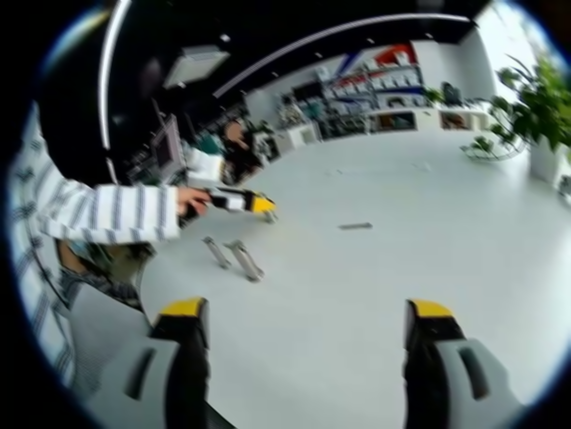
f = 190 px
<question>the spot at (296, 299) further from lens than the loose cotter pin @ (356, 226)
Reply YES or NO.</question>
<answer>NO.</answer>
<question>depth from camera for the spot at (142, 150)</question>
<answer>144 inches.</answer>
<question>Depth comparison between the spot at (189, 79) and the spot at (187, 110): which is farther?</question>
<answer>The spot at (189, 79).</answer>
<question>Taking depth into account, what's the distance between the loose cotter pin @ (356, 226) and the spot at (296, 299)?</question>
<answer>6 inches.</answer>
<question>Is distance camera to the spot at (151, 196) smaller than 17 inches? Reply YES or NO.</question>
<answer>YES.</answer>
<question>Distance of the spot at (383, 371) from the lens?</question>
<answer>4 inches.</answer>
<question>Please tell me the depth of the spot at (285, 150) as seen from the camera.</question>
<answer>139 inches.</answer>
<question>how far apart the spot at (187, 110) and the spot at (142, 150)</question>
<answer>148 inches.</answer>
